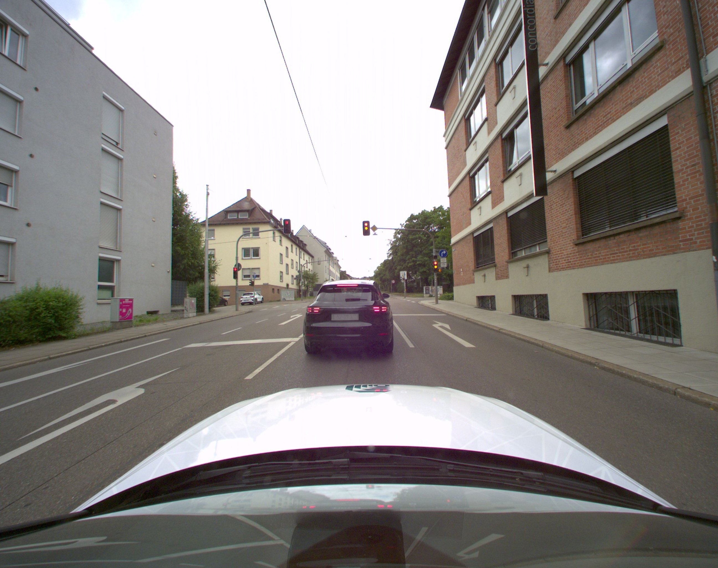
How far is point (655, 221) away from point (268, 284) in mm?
37327

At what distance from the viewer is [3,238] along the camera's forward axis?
968 cm

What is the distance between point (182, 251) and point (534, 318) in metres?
21.4

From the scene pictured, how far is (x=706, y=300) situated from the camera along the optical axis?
16.7ft

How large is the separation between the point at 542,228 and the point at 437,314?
6.03m

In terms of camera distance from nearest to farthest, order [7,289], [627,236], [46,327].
[627,236], [46,327], [7,289]

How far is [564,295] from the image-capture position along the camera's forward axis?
8.72m

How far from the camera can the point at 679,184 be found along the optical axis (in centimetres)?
548

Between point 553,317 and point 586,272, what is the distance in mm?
2099

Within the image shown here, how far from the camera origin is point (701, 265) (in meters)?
5.17

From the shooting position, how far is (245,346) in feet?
23.3

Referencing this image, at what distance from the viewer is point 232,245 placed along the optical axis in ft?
124

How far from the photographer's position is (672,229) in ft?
18.5

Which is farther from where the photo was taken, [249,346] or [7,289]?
[7,289]

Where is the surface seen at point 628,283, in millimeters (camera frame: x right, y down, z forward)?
(6488, 28, 6589)

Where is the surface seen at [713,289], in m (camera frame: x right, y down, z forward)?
(6.34, 0.12, 4.88)

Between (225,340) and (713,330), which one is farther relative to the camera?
(225,340)

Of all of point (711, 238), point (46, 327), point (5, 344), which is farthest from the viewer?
point (46, 327)

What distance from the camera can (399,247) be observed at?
50853 mm

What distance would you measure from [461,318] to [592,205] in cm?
604

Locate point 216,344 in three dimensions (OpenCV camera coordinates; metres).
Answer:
(-4.16, 1.74, 7.58)

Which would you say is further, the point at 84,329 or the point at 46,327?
the point at 84,329

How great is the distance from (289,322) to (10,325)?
8.02 metres
